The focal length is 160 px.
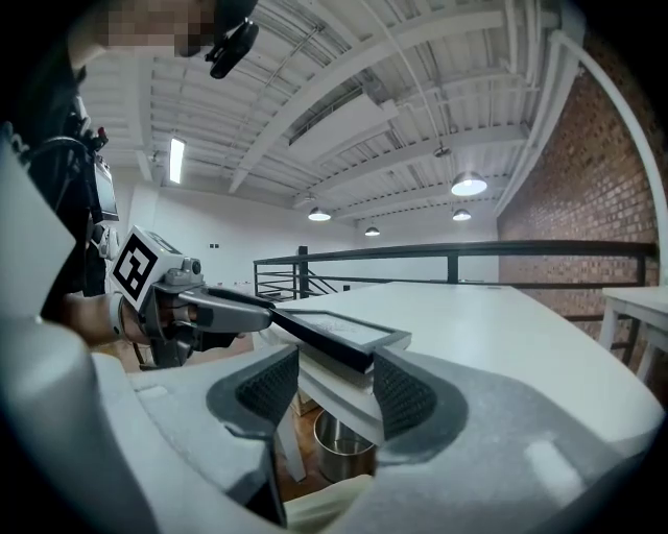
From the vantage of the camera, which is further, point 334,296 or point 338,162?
point 338,162

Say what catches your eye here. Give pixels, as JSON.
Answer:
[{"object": "metal bin", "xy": [340, 443]}]

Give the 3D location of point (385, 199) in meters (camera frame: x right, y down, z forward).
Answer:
(1.564, -2.139, 4.621)

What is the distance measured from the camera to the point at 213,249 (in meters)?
3.100

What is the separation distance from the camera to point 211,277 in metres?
3.072

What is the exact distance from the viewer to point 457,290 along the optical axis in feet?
1.731

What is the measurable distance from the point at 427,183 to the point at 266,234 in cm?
462.1

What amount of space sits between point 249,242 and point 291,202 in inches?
68.84

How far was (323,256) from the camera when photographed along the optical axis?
57.56 inches

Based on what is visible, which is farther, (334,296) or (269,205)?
(269,205)

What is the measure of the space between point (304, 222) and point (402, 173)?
313.7cm

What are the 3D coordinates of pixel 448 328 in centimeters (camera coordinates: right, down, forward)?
(18.9, 10.2, 22.3)

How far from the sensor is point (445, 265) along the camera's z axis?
4.736m

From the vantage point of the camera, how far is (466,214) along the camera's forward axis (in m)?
3.526

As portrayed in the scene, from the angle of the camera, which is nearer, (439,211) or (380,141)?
(380,141)

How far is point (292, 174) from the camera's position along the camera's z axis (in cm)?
334.5

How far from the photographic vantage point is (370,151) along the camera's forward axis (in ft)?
8.554

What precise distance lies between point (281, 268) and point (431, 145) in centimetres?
440.3
